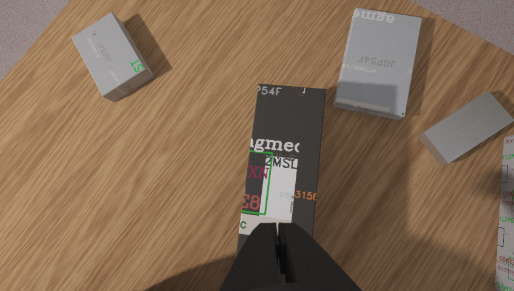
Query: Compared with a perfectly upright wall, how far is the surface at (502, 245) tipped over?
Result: approx. 0 deg
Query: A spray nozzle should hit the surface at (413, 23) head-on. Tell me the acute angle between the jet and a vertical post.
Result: approx. 0 deg
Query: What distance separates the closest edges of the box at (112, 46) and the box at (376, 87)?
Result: approx. 0.188m
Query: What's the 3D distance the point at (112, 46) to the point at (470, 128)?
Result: approx. 0.348m
